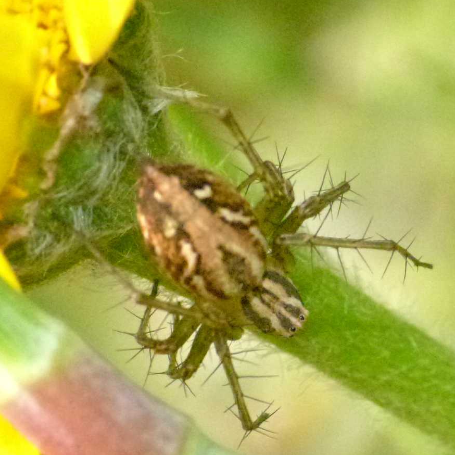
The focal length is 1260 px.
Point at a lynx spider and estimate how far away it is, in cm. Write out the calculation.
Position in the image: (227, 254)
Opposite edges: (229, 112), (244, 429)
Span in pixels = √((244 − 229)² + (429 − 112)²) = 317 px
Physical span ≈ 1.0 cm
Depth = focal length × physical span ÷ span in pixels = 1260 × 1.0 ÷ 317 = 4.0 cm
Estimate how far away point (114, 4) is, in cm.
3.1
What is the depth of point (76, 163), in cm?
3.3
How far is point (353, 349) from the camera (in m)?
0.036
